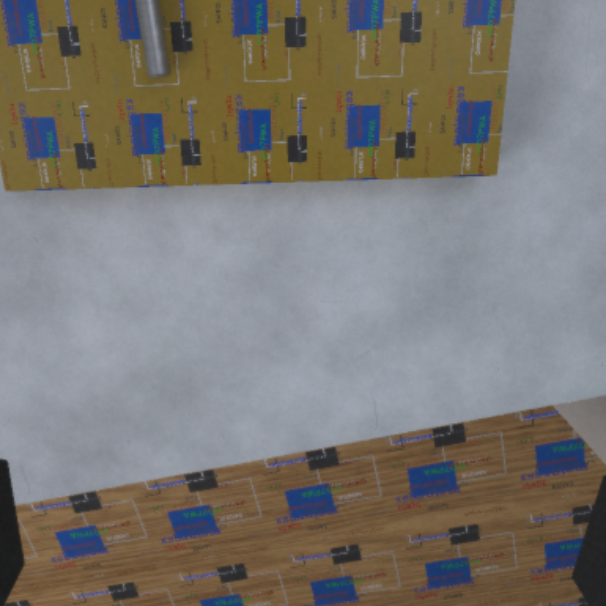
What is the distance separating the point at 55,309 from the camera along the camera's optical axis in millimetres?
282

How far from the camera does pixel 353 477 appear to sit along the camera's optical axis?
1.281 m

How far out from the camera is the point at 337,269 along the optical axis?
282 millimetres

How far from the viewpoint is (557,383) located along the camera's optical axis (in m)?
0.315

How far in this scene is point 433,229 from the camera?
0.276 meters

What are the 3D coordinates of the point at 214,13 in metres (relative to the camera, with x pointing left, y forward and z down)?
(0.038, 0.212, -0.126)

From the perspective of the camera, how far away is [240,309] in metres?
0.287

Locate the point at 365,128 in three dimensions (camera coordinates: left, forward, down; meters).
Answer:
(-0.029, 0.235, -0.081)

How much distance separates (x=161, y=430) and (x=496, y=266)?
216 millimetres

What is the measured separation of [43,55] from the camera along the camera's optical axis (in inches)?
8.44

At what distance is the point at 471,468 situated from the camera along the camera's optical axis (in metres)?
1.284

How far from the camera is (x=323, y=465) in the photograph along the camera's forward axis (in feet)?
4.143

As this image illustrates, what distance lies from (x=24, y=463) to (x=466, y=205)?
0.305 metres

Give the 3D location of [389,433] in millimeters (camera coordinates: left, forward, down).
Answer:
(-52, 324, 78)
